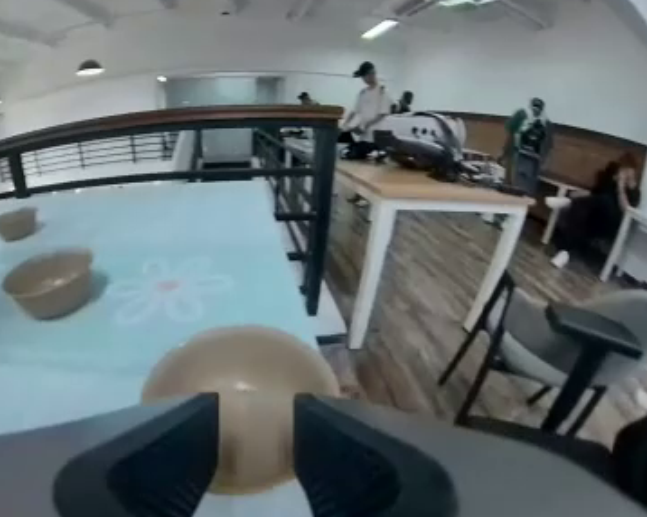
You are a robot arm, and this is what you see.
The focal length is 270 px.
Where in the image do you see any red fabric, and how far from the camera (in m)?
This photo doesn't show any red fabric.
Where in the image do you see a wooden desk, and how far from the camera (in m)?
[425, 187], 1.06 metres
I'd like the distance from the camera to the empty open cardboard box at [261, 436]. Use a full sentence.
There isn't an empty open cardboard box in this view.
I need the actual distance from point [365, 216] to point [194, 9], not the on-screen one. Use a full sentence.
The vector from point [365, 216] to point [194, 9] has a length of 5.12 metres.
